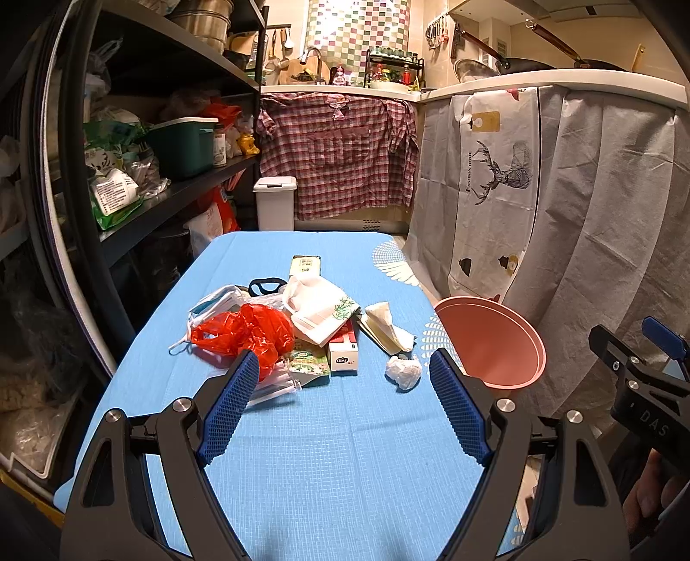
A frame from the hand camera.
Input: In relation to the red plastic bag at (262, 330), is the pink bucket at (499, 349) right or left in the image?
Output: Right
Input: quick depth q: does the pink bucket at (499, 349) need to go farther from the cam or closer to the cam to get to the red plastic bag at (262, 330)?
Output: Closer
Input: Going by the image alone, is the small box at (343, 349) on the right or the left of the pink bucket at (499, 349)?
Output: Left
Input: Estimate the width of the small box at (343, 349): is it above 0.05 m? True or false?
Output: False
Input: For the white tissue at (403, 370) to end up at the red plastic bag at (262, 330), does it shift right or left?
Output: Left
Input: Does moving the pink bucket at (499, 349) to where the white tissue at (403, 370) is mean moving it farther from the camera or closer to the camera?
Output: Closer
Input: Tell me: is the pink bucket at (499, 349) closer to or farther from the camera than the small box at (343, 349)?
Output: Farther
